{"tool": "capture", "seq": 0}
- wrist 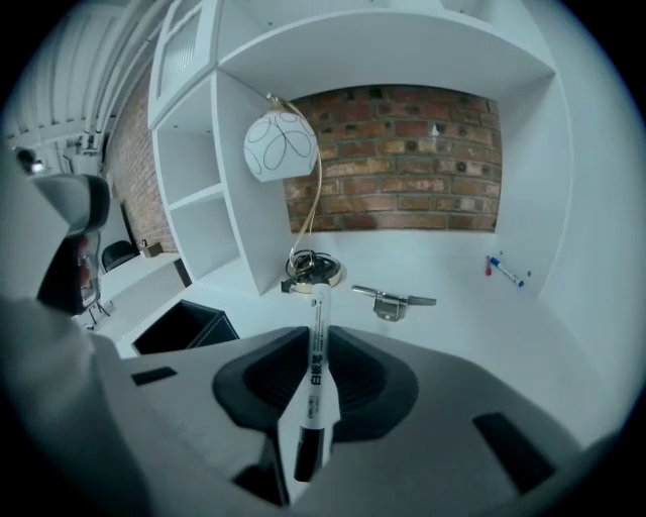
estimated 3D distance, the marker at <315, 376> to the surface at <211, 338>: 4 inches.
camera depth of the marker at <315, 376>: 4 inches.
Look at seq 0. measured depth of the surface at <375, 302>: 10 inches.
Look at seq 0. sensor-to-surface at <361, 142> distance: 16 inches.
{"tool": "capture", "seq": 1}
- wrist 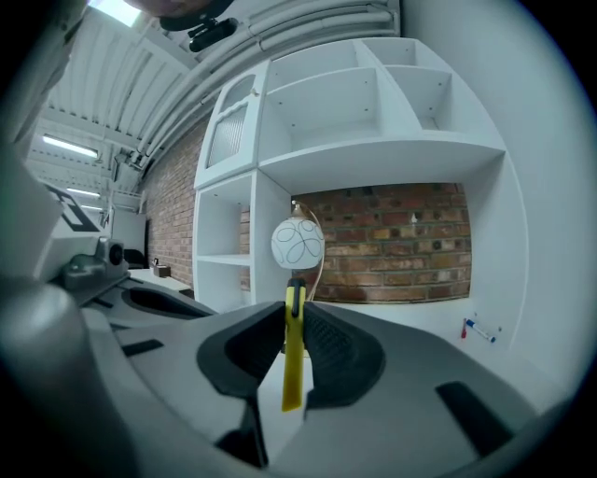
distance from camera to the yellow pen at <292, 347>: 4 inches.
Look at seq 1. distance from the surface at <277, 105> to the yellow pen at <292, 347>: 27 inches.
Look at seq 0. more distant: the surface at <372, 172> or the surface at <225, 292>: The surface at <372, 172>.
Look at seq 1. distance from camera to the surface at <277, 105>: 17 inches.
